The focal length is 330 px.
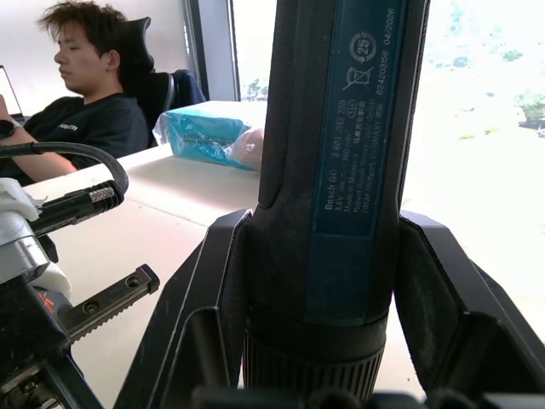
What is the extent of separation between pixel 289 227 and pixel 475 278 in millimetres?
38

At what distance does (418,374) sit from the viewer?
0.07 m

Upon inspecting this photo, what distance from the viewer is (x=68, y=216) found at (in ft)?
0.41

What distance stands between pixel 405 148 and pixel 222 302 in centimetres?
5.0

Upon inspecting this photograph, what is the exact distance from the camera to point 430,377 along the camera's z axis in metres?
0.07

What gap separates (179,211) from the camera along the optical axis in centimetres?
43.9

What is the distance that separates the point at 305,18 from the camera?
0.07 m

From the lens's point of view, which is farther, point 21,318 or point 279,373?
point 21,318

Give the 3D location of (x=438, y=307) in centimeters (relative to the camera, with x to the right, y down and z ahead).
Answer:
(3.2, 2.0, 6.3)

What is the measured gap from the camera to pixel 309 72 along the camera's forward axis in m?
0.07

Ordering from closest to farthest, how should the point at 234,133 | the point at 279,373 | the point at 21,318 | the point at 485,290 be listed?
the point at 485,290, the point at 279,373, the point at 21,318, the point at 234,133

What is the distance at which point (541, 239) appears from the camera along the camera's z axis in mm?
325

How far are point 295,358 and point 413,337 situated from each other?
2.7 cm

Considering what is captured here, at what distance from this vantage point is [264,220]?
7.8cm

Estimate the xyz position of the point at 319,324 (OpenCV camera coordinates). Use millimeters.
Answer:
(11, 28, 77)

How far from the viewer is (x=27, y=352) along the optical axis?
0.12 meters

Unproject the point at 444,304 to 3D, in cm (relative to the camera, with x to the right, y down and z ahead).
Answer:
(3.2, 1.9, 6.1)

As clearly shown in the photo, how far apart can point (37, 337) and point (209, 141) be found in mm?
501

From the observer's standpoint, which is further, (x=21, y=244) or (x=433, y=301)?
(x=21, y=244)

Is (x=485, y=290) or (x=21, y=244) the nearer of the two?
(x=485, y=290)

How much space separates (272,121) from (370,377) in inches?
2.67

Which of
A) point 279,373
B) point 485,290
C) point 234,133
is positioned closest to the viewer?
point 485,290

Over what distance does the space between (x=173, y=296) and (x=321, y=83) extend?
0.168 ft
